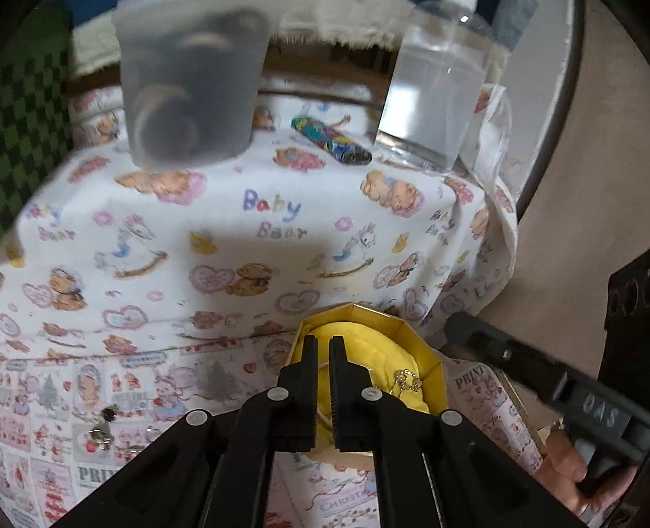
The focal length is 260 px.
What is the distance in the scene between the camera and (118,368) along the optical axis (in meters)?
0.149

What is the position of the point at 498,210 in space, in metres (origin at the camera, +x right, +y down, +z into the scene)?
(0.150, -0.048, 0.186)

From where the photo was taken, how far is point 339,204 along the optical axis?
0.138m

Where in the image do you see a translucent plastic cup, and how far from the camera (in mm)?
(190, 78), 83 mm

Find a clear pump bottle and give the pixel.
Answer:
(436, 90)

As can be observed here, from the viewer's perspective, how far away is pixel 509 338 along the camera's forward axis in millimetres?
103

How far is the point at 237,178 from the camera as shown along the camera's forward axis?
11.5cm

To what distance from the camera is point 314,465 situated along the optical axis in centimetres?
13.5

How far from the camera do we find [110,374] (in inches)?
5.61

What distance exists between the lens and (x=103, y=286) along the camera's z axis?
4.51 inches

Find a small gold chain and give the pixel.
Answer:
(408, 381)

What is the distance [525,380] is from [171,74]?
0.678ft

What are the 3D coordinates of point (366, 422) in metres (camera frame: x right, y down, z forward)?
(0.013, 0.048, 0.068)

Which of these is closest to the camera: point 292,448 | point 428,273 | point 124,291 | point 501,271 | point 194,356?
point 292,448

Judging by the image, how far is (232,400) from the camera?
16.4 centimetres

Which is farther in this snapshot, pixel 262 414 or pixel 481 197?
pixel 481 197

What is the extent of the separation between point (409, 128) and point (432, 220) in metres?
0.077

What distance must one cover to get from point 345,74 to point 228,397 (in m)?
0.291

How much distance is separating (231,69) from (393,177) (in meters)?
0.110

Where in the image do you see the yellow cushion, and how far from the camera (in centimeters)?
[364, 345], 20.0 centimeters

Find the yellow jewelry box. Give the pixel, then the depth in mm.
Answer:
(423, 345), 193 mm

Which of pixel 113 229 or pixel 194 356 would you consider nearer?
pixel 113 229

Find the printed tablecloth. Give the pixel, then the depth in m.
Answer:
(236, 230), 0.125 m
